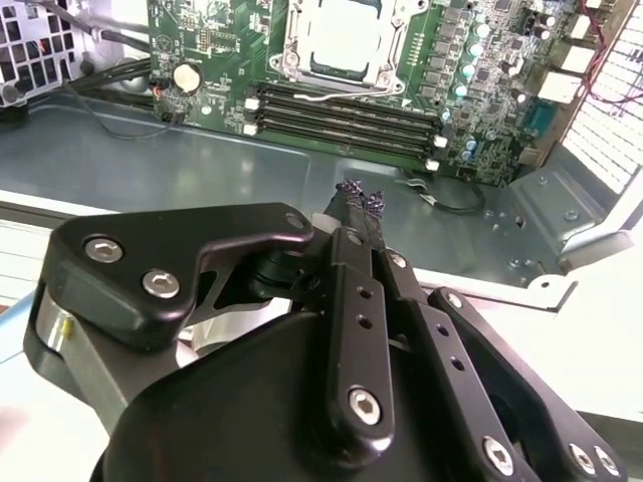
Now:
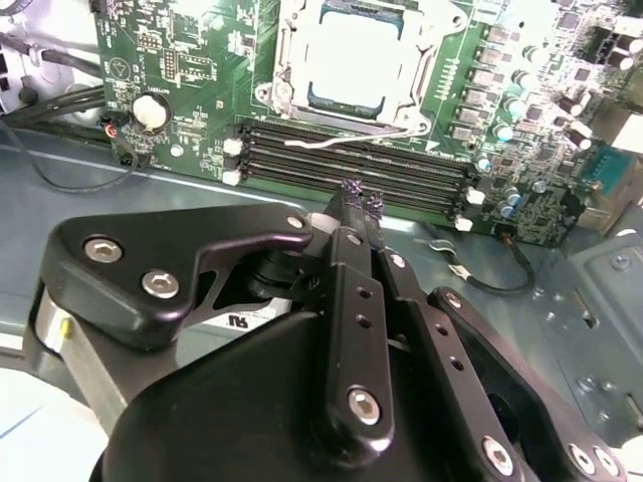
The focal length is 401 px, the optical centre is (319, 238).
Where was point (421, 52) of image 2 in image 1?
[395, 28]
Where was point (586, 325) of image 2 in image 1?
[517, 227]
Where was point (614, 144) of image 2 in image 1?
[539, 95]
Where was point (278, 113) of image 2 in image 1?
[287, 78]
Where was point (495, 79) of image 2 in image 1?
[452, 49]
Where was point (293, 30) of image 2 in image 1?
[299, 12]
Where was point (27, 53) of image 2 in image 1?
[90, 33]
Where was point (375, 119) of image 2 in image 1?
[361, 81]
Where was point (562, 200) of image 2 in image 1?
[509, 146]
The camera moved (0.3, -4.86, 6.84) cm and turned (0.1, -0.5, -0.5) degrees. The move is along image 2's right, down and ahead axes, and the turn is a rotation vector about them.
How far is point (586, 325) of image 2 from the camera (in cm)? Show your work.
Match in image 1: (517, 227)
Lens distortion: small
With the camera's turn undone = (517, 227) rotated by (-0.1, 0.5, 0.5) degrees = (521, 229)
Parallax in y = 229 - 325 = -96 px
Pixels from centre = 229 - 238 = -9 px
Depth = (focal length × move down - pixels from centre × move ahead) / parallax = (401 × (-4.86) - (-9) × 6.84) / (-96) = (-1948.86 - (-61.56)) / (-96) = -1887.3 / (-96) = 19.7 cm
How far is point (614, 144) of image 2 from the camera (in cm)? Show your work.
Match in image 1: (539, 95)
Lens distortion: small
With the camera's turn undone = (539, 95) rotated by (-0.1, 0.5, 0.5) degrees = (545, 97)
Parallax in x = 545 - 614 = -69 px
Pixels from centre = 545 - 319 = 226 px
Depth = (focal length × move right - pixels from centre × move ahead) / parallax = (401 × 0.3 - 226 × 6.84) / (-69) = (120.3 - 1545.84) / (-69) = -1425.54 / (-69) = 20.7 cm
